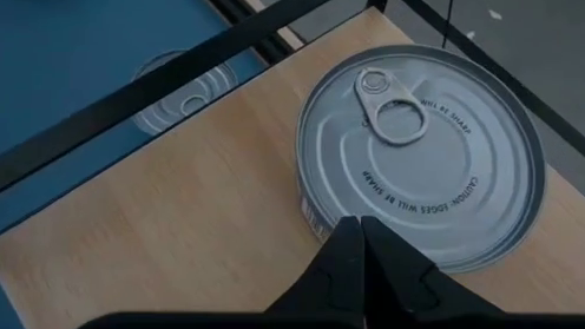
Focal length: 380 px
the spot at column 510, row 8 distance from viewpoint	154 centimeters
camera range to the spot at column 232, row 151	16 centimeters
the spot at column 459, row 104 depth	13 centimeters
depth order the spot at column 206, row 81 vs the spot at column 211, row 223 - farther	the spot at column 206, row 81
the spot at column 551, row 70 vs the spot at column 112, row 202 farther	the spot at column 551, row 70
